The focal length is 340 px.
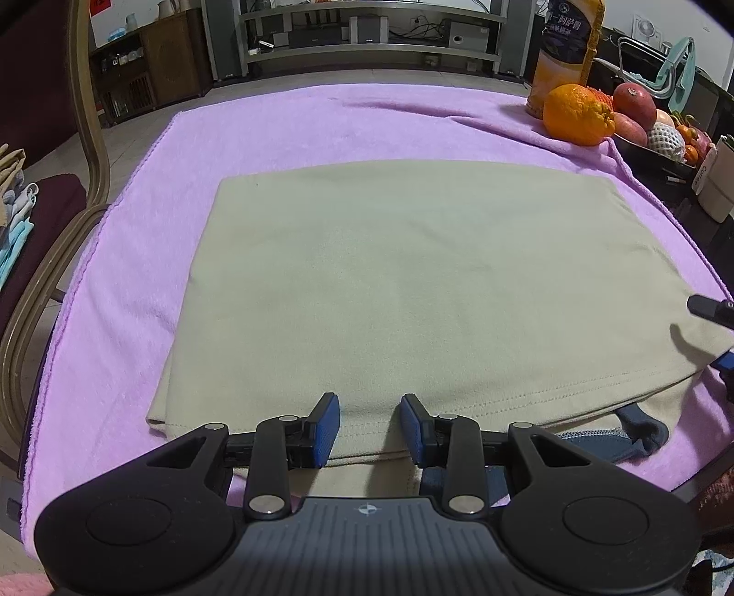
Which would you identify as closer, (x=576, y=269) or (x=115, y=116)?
(x=576, y=269)

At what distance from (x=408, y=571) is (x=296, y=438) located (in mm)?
64

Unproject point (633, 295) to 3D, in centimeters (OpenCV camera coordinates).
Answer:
(20.2, -2.2, 20.3)

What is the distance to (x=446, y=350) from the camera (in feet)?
0.579

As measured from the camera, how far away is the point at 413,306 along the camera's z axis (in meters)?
0.193

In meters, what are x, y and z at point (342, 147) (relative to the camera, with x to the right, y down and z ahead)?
(-0.028, -0.184, 0.322)

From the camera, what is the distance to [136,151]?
1209mm

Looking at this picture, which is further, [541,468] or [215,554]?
[541,468]

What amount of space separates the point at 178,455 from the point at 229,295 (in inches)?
5.29

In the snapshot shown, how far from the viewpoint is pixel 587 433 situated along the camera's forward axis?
15.0cm

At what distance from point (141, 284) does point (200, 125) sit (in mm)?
319

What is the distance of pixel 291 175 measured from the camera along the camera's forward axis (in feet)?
0.895

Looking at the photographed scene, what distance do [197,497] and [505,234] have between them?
9.62 inches

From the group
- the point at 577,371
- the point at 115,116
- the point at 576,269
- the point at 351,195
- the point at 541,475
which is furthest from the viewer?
the point at 115,116

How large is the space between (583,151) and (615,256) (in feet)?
0.679

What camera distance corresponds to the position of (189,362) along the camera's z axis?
169mm

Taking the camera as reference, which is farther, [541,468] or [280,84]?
[280,84]

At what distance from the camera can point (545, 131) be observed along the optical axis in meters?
0.384

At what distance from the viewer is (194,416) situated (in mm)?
149

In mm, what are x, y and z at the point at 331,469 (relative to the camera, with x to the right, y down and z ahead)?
(-17, 67, 146)

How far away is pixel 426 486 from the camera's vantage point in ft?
0.460

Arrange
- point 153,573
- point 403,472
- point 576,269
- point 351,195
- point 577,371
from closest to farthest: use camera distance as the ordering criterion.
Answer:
point 153,573, point 403,472, point 577,371, point 576,269, point 351,195

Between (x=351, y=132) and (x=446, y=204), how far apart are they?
0.175 meters
